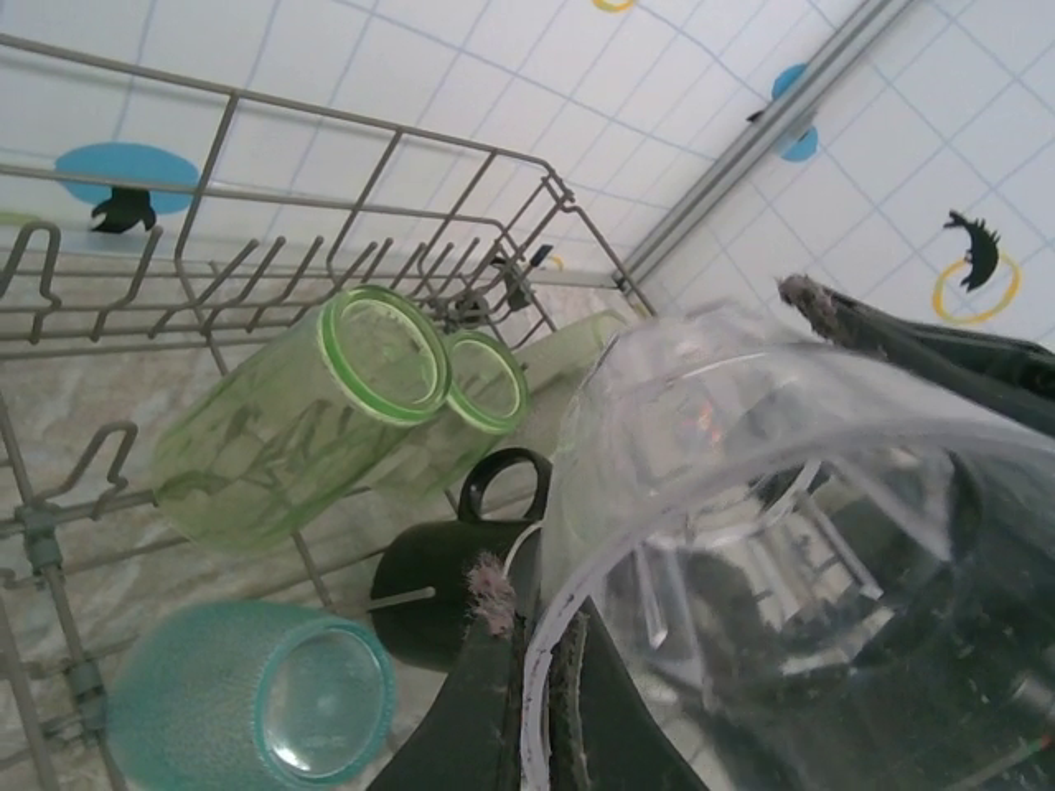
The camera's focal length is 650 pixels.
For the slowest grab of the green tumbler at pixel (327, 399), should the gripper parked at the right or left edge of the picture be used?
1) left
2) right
2

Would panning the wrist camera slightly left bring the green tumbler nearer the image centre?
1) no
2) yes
2

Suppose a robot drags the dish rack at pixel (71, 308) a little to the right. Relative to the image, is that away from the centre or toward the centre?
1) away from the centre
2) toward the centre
2

